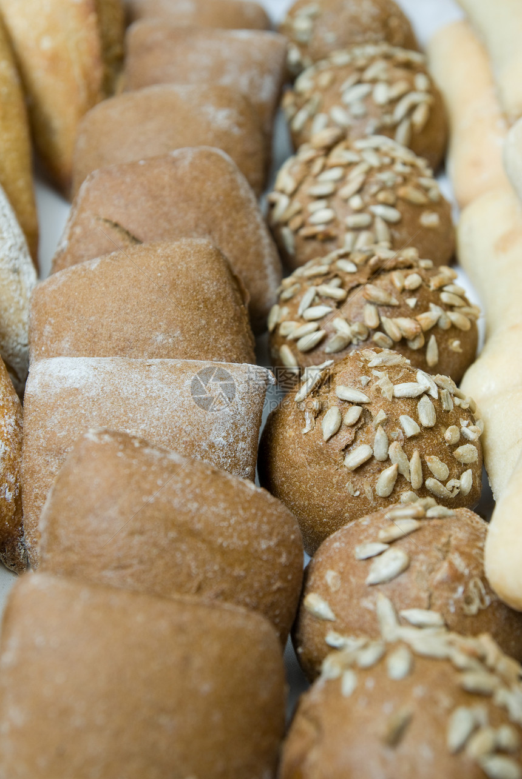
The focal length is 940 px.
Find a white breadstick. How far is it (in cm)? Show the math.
Position in the image: (468, 111)
Opposite edges: (454, 22), (481, 194)
Span in pixels = √((481 − 454)² + (194 − 22)²) = 174 px
True span ≈ 8.0 cm
Depth = focal length × true span / span in pixels = 940 × 8.0 / 174 = 43.2 cm
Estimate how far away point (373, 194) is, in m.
0.375
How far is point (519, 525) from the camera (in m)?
0.271
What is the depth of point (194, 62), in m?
0.421
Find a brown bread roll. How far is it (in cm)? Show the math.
Position in the image: (171, 528)
Opposite edges: (51, 488), (302, 573)
Span in pixels = √((302 − 51)² + (573 − 488)²) = 265 px
True span ≈ 7.5 cm
Depth = focal length × true span / span in pixels = 940 × 7.5 / 265 = 26.6 cm
